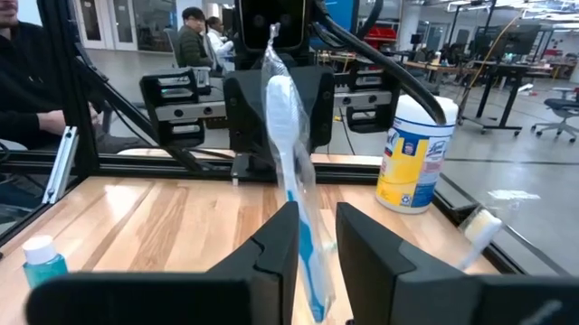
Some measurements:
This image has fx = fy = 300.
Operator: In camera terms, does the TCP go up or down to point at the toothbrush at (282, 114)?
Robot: Go up to aim at the toothbrush at (282, 114).
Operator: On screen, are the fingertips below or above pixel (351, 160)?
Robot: The fingertips appear below pixel (351, 160) in the image.
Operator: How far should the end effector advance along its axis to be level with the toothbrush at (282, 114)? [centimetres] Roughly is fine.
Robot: 3 centimeters ahead.
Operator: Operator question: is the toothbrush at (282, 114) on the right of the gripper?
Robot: no
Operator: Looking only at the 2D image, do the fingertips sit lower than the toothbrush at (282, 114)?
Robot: Yes.
